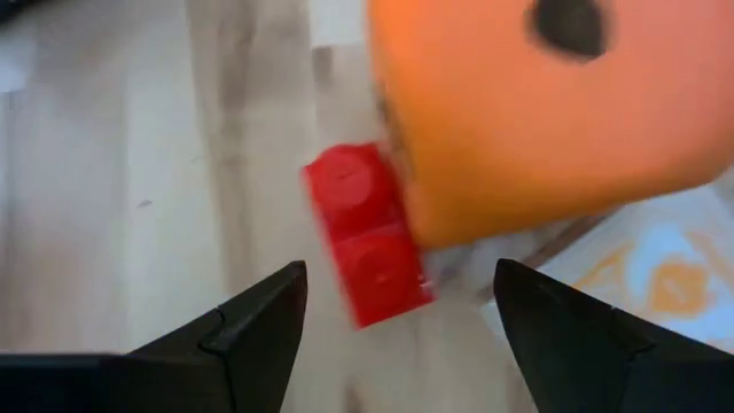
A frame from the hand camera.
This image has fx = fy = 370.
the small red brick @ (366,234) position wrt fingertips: Left: 11mm, up: 7mm and forward: 14mm.
